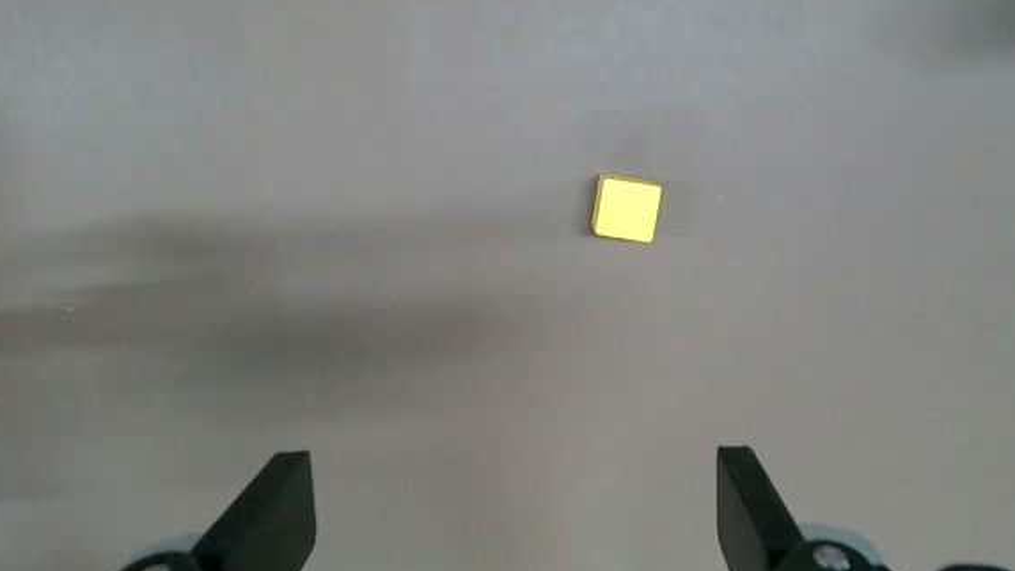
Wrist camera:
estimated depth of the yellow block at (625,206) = 59 cm
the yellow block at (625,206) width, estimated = 6 cm
